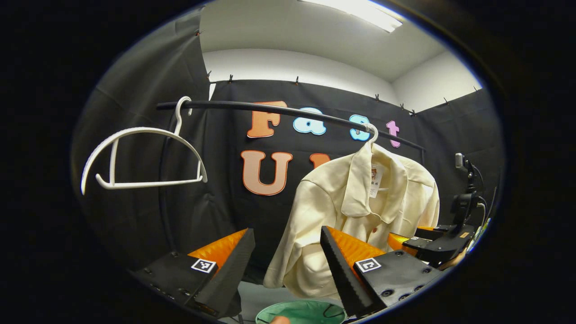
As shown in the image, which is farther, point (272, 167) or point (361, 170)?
point (272, 167)

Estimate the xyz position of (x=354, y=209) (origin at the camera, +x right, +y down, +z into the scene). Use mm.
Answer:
(168, 131, 314)

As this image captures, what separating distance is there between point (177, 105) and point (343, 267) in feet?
1.008

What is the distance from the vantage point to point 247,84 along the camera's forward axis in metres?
0.963

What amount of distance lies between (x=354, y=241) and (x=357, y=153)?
0.282 meters

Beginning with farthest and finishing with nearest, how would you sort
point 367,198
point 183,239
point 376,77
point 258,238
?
point 376,77, point 258,238, point 183,239, point 367,198

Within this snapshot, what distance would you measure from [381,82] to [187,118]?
288.9 centimetres

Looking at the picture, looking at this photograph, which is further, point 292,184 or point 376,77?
point 376,77

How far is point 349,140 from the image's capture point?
3.000ft

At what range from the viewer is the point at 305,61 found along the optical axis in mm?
1523

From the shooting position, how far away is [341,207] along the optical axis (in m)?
0.329

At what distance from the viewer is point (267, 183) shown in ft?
2.714

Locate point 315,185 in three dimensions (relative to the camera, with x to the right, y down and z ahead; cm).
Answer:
(7.2, 6.5, 36.0)

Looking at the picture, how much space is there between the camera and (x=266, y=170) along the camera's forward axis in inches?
32.55

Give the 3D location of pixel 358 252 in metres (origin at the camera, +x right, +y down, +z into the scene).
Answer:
(0.057, 0.081, 0.083)

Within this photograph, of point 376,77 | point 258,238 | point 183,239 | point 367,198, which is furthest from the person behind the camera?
point 376,77

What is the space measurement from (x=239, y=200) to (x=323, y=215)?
2.048ft

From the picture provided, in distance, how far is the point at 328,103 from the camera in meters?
0.996

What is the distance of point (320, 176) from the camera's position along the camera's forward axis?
1.199 ft

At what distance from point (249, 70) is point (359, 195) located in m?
1.804

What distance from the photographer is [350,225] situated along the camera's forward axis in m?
0.323

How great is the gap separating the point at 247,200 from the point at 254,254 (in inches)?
19.67

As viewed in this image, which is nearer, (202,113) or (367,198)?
(367,198)
